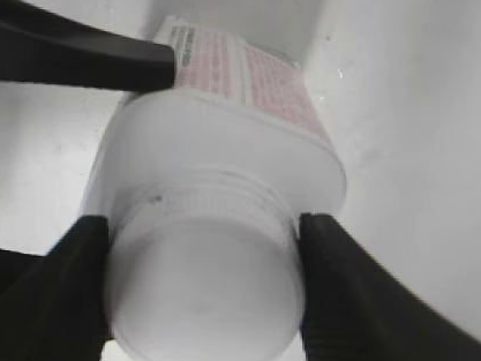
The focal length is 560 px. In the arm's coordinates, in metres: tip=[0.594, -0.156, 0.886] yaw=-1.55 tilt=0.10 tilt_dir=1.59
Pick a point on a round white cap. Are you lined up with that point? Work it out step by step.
Round white cap: at (203, 293)
Where the gripper would land: (205, 259)
Offset right in the picture: about 0.001 m
Offset up in the picture: about 0.003 m
Picture right, in the arm's axes = (cos(yaw), sin(yaw)) = (cos(-1.55), sin(-1.55)) = (0.021, -1.000)
Picture up, in the arm's axes = (-sin(yaw), cos(yaw)) = (1.000, 0.021)
Move = offset right * picture right + offset up * picture up = 0.001 * (0.021, -1.000) + 0.003 * (1.000, 0.021) = (0.003, -0.001) m
Goal = tip + move = (0.594, -0.156) + (0.003, -0.001) = (0.597, -0.157) m
Length of the move = sqrt(0.003^2 + (-0.001)^2) = 0.003 m
Lined up (within 0.02 m)? 0.003 < 0.02, so yes
